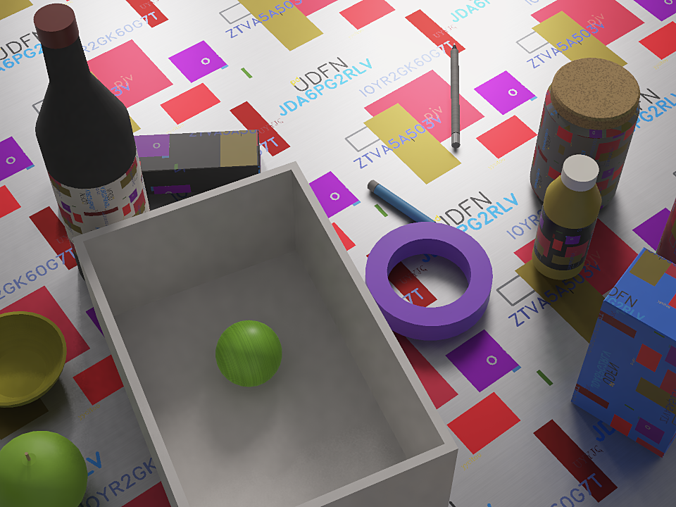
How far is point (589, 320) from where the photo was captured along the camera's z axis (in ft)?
3.45

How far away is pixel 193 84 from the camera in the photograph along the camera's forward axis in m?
1.23

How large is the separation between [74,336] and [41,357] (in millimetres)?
35

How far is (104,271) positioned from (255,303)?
0.469 ft

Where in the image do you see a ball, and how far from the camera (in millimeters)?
(248, 353), 967 millimeters

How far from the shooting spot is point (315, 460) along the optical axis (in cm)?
96.7

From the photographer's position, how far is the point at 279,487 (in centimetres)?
95.3

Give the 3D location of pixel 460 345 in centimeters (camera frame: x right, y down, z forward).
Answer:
(10.8, 8.2, 103.6)

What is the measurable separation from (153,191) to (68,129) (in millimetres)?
232

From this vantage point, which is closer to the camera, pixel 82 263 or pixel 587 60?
pixel 82 263

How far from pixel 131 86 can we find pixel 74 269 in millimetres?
237

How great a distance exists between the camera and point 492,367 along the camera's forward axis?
3.354 feet

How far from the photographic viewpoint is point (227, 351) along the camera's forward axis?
972mm

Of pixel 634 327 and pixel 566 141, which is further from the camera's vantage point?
pixel 566 141

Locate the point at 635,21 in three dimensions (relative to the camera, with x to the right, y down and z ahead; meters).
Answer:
(0.326, -0.254, 1.279)

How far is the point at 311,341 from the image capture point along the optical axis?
103.5 centimetres

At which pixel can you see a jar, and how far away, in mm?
(586, 122), 1018 mm

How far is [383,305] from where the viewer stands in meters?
1.03

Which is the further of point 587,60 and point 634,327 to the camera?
point 587,60
